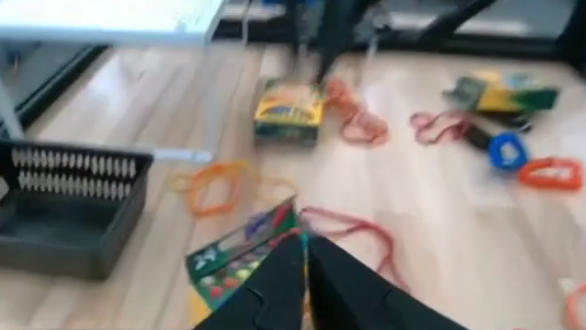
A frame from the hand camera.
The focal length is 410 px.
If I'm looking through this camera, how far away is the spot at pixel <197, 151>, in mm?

439mm

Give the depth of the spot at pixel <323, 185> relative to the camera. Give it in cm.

41.0cm

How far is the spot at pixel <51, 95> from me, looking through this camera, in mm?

503mm

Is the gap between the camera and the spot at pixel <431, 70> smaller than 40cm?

no

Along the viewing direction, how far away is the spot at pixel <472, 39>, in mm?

693mm

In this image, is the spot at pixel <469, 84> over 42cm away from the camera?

yes

